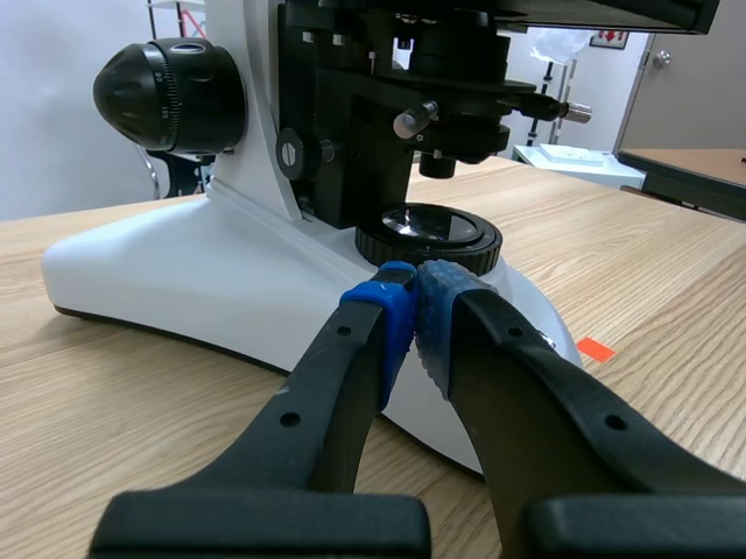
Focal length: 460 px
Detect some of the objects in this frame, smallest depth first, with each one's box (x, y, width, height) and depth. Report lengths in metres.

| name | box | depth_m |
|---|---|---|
| white and black microscope | [43, 0, 675, 470] | 0.198 |
| orange tape piece | [577, 337, 38, 25] | 0.285 |

